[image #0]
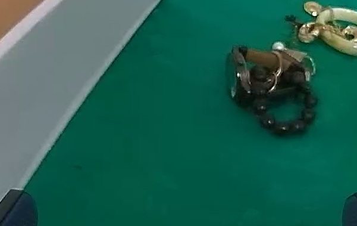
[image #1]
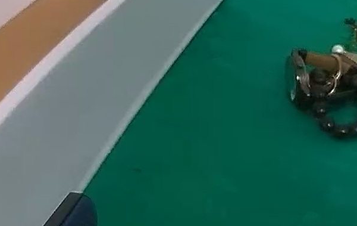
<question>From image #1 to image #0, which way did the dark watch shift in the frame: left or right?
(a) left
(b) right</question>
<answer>(a)</answer>
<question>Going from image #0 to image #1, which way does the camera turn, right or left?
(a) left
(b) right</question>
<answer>(a)</answer>
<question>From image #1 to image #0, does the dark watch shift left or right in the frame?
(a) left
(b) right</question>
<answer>(a)</answer>
